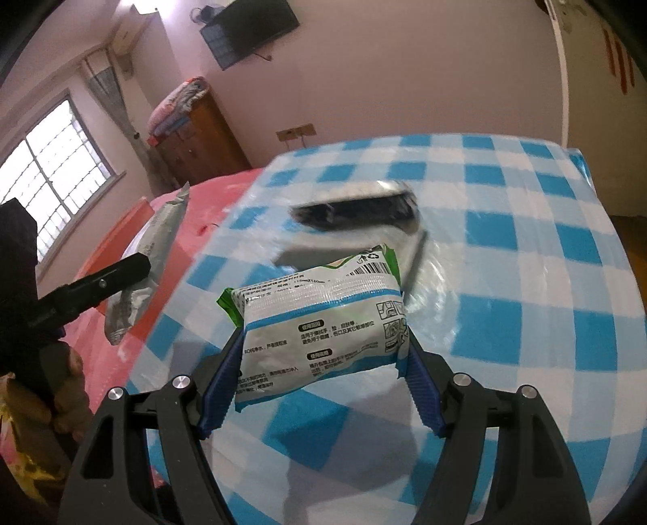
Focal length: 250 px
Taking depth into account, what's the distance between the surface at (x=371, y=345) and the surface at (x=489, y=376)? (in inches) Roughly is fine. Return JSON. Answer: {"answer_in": 5}
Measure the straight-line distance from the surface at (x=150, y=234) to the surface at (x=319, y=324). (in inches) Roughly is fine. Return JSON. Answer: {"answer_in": 6}
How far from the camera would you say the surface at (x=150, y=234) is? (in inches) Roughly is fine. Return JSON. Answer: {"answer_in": 6}
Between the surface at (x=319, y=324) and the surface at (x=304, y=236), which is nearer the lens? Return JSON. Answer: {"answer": "surface at (x=319, y=324)"}
